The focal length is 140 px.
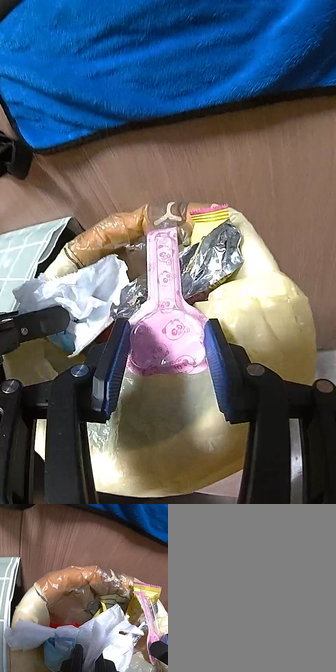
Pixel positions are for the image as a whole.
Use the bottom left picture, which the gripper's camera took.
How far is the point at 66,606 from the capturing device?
0.189 meters

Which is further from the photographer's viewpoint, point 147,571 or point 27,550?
point 147,571

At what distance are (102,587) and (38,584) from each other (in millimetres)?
88

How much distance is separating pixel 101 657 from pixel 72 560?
14.5 centimetres

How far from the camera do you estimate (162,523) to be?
15.1 cm

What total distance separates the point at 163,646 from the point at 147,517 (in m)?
0.152

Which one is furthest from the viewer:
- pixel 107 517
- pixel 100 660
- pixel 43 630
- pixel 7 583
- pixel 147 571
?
pixel 147 571

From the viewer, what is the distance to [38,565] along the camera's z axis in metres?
0.189

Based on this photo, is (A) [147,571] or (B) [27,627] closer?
(B) [27,627]

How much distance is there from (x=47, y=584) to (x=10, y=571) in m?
0.049

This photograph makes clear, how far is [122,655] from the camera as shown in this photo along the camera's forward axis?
0.350ft

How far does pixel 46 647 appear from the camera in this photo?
10.2 centimetres

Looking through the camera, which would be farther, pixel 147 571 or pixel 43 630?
pixel 147 571

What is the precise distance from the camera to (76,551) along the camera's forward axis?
186 millimetres

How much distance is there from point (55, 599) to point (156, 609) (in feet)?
0.452

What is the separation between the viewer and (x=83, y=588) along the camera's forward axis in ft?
0.620

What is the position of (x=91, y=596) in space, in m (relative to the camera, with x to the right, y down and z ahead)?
(0.011, 0.012, 0.201)

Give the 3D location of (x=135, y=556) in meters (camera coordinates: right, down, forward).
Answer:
(0.084, -0.055, 0.210)

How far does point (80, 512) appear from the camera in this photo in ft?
0.468

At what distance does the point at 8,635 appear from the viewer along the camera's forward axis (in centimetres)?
10.0

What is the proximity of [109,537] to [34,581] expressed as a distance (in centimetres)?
13.2

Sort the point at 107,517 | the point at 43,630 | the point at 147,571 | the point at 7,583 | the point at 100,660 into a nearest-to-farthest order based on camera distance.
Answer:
1. the point at 100,660
2. the point at 43,630
3. the point at 7,583
4. the point at 107,517
5. the point at 147,571

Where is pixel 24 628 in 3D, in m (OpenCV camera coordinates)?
(-0.051, 0.033, 0.105)
